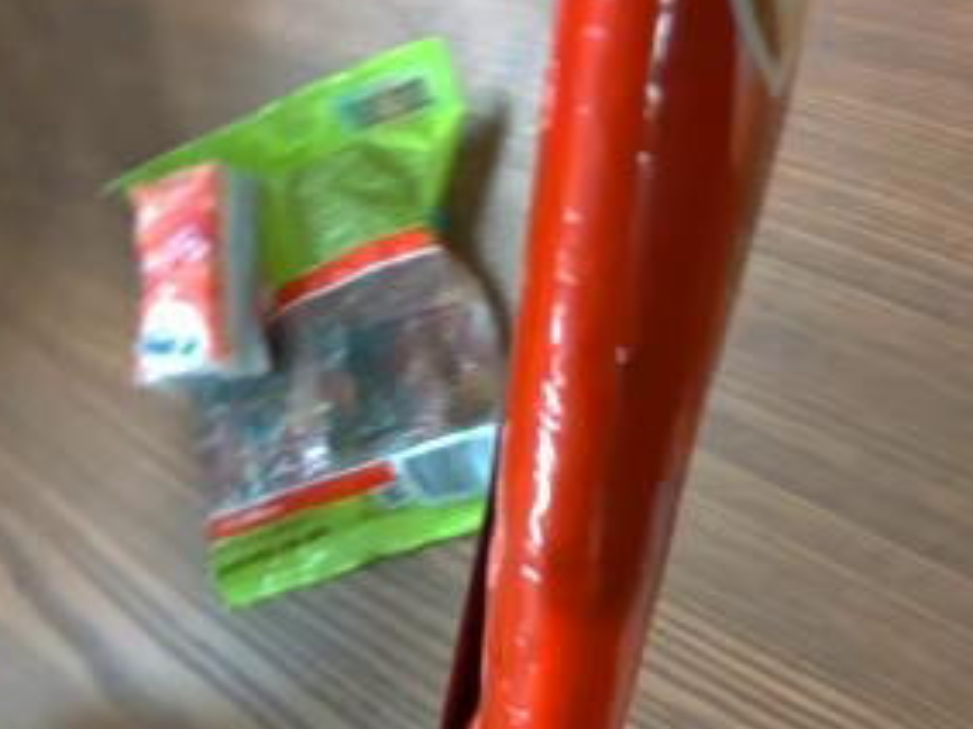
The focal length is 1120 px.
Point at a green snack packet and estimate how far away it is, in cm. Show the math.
Position in the image: (348, 441)
Edge pixels: (278, 102), (391, 552)
Span in pixels = √((391 − 278)² + (552 − 102)²) = 464 px
Physical span ≈ 16.6 cm
Depth = focal length × physical span ÷ span in pixels = 1120 × 16.6 ÷ 464 = 40.1 cm
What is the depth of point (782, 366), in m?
0.35
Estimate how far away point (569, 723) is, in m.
0.07
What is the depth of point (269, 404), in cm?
40.0
